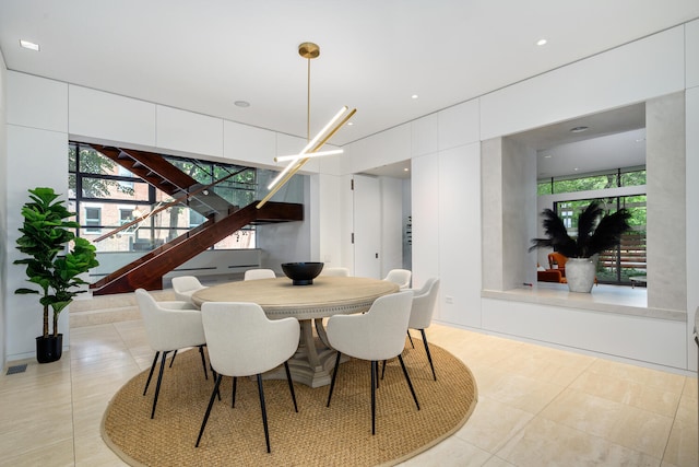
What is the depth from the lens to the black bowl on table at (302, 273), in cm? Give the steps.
Edges: (280, 266), (323, 266)
Real size across the view ≈ 40.1 cm
Size in the image = 323 − 280 = 43 px
Focal length ≈ 330 px
Distance = focal length × real size / size in the image = 330 × 40.1 / 43 = 307.7 cm
